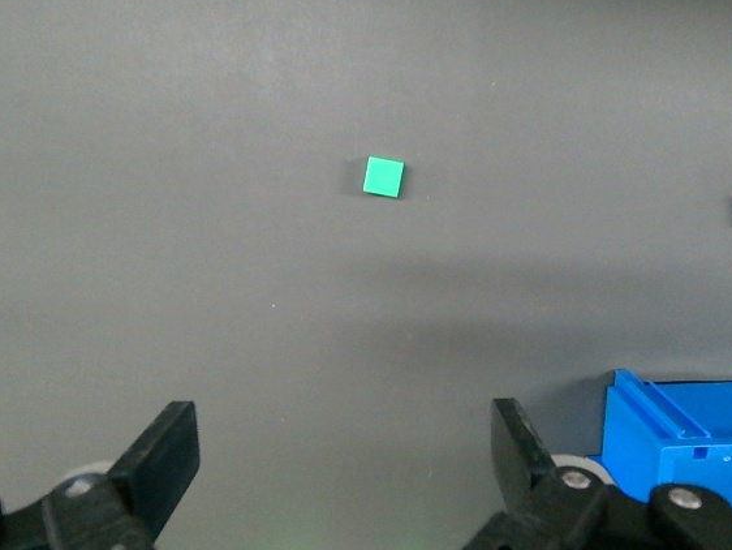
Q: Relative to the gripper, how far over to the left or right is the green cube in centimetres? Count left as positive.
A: -1.5
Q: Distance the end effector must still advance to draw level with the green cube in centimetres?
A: 36.2
